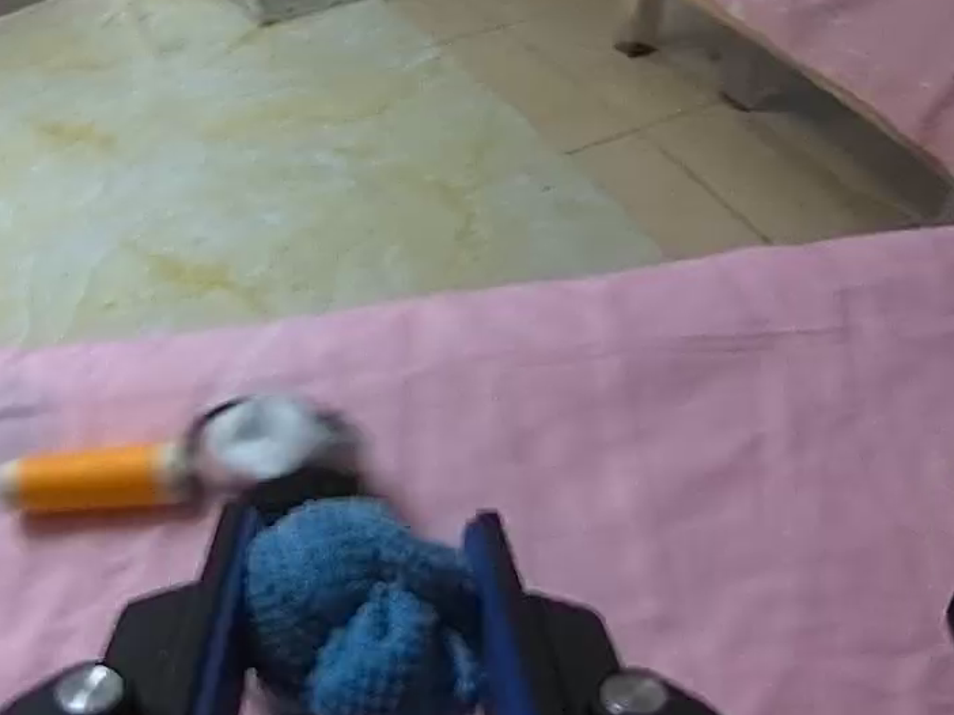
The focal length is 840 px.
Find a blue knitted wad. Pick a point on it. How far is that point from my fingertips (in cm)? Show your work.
Where the fingertips would meet: at (357, 560), depth ≈ 13.1 cm
Blue knitted wad: at (363, 620), depth ≈ 9.1 cm
Ahead = object depth - fingertip depth = 9.1 - 13.1 = -4.0 cm
Right of the fingertips ≈ 0.1 cm
Down from the fingertips ≈ -0.3 cm
Straight-line distance = √(ahead² + right² + down²) = √((-4.0)² + 0.1² + (-0.3)²) = 4.0 cm
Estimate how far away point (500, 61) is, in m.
1.797
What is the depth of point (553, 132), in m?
1.605
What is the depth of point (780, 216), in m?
1.403
